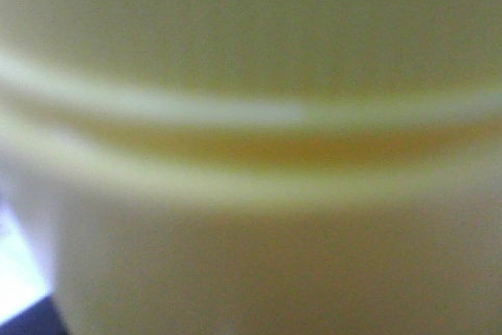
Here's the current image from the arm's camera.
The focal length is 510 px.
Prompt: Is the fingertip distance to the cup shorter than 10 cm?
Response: Yes.

